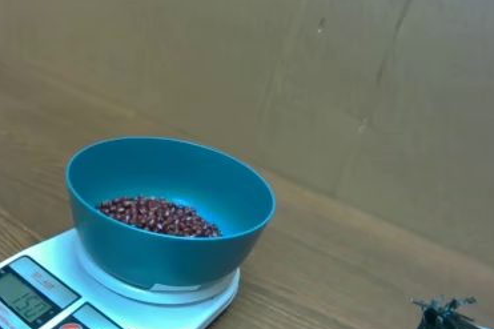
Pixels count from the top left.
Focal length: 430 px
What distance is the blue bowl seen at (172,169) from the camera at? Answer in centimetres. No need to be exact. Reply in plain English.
The camera sees the blue bowl seen at (172,169) at a depth of 43 cm.
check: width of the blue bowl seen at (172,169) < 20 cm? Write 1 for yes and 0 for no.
1
